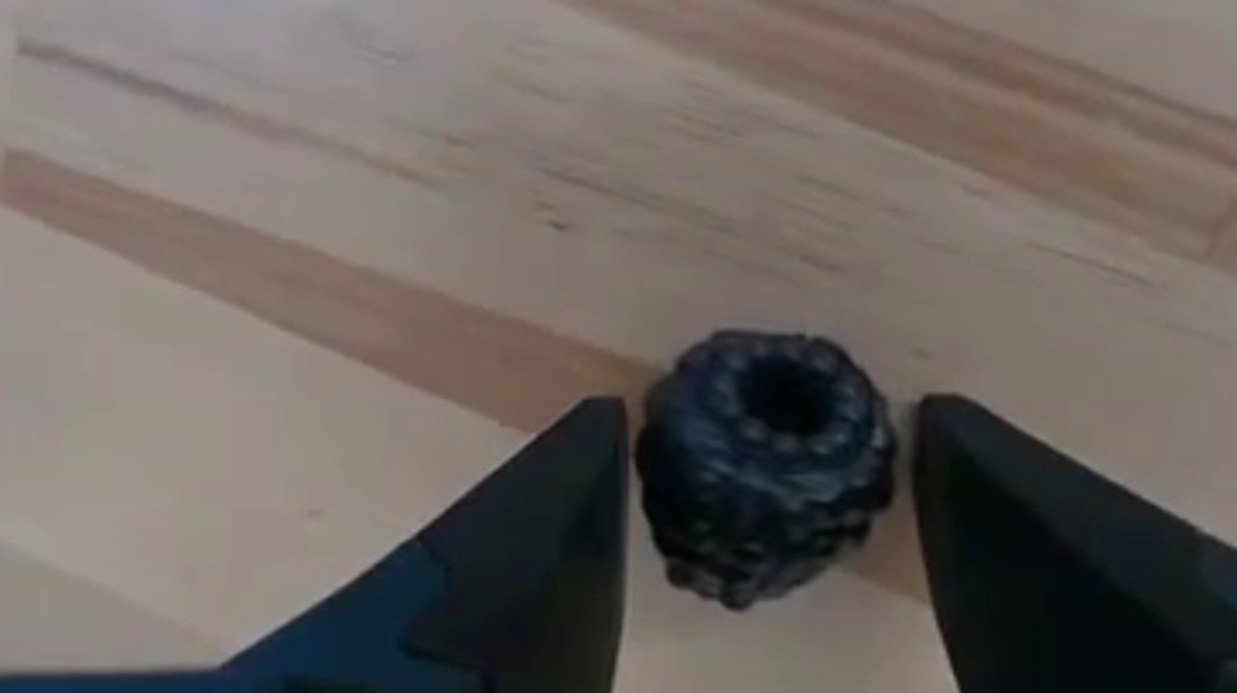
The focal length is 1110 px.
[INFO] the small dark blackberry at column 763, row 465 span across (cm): 2.1
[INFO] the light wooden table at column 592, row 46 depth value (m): 0.101
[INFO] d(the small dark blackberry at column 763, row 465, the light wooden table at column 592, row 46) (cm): 4.1
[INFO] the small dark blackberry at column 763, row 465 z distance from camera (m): 0.091
